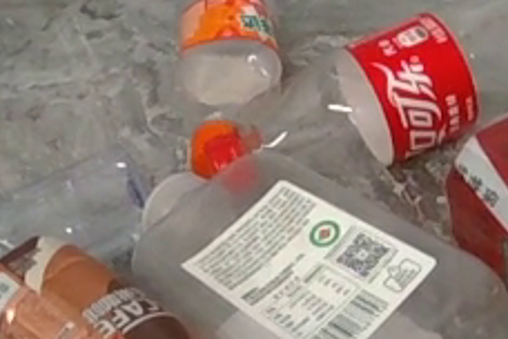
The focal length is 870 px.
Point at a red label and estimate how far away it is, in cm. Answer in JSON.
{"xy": [415, 65], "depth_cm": 40.1}
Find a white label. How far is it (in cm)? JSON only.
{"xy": [306, 268], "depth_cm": 33.7}
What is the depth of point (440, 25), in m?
0.41
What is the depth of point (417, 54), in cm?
40.2
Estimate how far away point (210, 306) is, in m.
0.34
